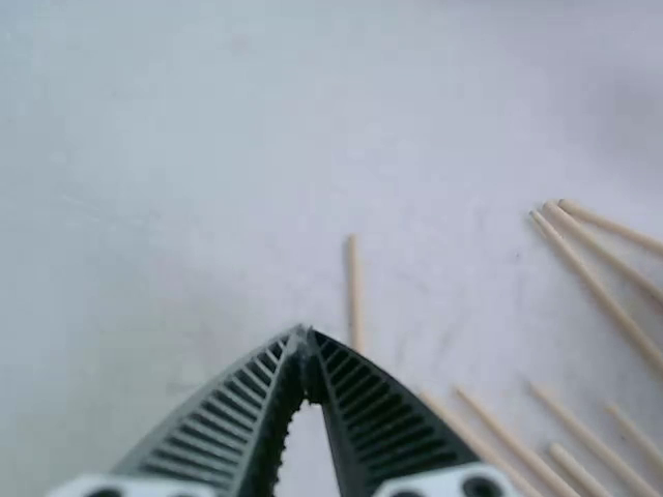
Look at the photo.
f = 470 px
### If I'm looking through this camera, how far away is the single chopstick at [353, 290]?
Roughly 19.8 cm.

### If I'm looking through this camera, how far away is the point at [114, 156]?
Roughly 23.3 cm.

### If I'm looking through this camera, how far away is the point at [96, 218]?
Roughly 21.9 cm.

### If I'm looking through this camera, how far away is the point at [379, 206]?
Roughly 21.4 cm.

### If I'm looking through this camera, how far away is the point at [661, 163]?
Roughly 21.6 cm.

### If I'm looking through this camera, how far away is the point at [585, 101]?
Roughly 23.3 cm.

